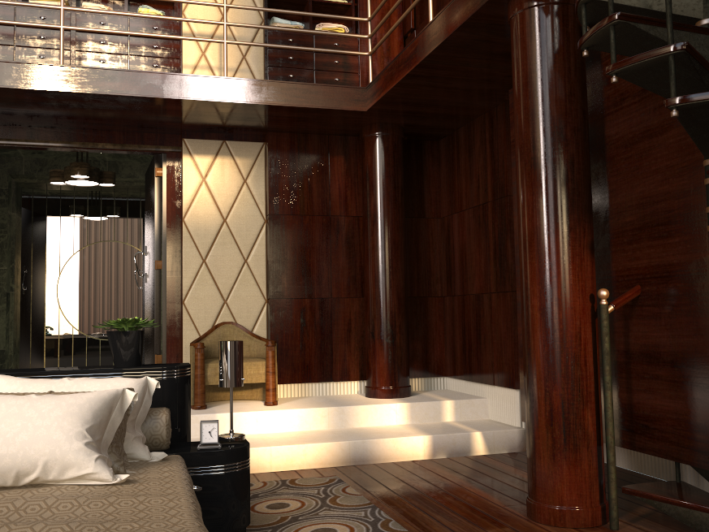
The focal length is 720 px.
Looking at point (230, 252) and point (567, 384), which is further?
point (230, 252)

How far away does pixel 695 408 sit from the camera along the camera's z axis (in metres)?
2.63

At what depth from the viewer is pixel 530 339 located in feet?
9.81

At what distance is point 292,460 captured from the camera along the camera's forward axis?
401 cm

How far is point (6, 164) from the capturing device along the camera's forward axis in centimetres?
627

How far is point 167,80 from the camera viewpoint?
4.41 metres

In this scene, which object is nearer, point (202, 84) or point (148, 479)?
point (148, 479)

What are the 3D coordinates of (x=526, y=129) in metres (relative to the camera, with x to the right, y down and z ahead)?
(0.72, -0.57, 3.03)

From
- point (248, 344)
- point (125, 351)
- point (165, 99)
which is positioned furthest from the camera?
point (248, 344)

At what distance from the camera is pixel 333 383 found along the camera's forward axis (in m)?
5.28

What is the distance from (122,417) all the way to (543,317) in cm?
167

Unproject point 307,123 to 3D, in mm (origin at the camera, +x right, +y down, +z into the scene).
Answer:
(-331, -1000, 5055)

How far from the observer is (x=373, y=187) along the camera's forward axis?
5089 millimetres

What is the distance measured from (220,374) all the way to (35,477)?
2.98 feet

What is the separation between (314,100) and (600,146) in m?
2.10

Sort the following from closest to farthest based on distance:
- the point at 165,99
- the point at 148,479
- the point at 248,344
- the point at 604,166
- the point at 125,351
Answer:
the point at 148,479
the point at 125,351
the point at 604,166
the point at 165,99
the point at 248,344

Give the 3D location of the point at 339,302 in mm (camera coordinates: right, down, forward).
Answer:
(-114, 268, 5297)

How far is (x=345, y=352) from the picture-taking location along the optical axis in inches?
208

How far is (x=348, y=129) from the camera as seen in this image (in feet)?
17.2

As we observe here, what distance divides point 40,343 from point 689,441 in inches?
222

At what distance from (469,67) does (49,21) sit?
9.89 feet

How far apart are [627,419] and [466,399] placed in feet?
6.27
